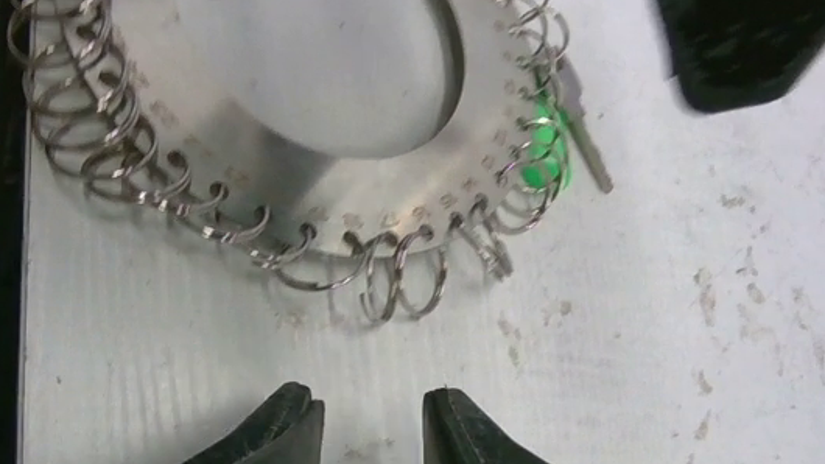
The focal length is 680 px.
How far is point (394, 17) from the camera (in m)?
0.204
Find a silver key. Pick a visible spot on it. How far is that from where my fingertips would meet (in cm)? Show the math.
Where the fingertips would meet: pixel (370, 401), depth ≈ 14.9 cm
Silver key: pixel (575, 109), depth ≈ 23.7 cm
Ahead = object depth − fingertip depth = 23.7 − 14.9 = 8.8 cm
Right of the fingertips ≈ 7.0 cm
Down from the fingertips ≈ -9.1 cm
Straight-line distance = √(ahead² + right² + down²) = √(8.8² + 7.0² + (-9.1)²) = 14.5 cm
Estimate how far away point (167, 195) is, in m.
0.155
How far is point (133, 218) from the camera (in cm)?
15.2
